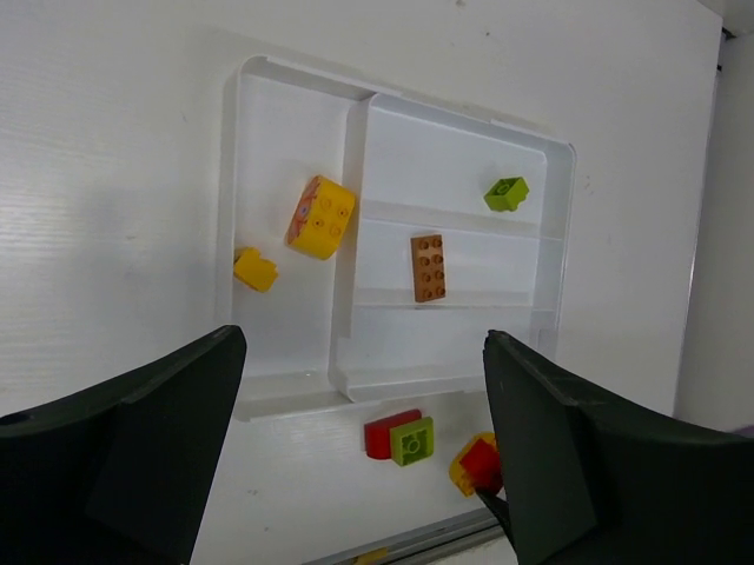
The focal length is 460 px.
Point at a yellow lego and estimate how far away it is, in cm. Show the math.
Position in the image: (323, 214)
Edge pixels: (306, 253), (335, 184)
Size in pixels = √((335 - 306)² + (253 - 184)²) = 75 px
True size ≈ 6.0 cm
Distance from the camera = focal length · true size / size in pixels = 460 · 6.0 / 75 = 36.8 cm
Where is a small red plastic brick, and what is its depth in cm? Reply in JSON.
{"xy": [375, 430], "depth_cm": 44.4}
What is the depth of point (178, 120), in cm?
33.6
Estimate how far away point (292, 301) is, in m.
0.398
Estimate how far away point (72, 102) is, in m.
0.303
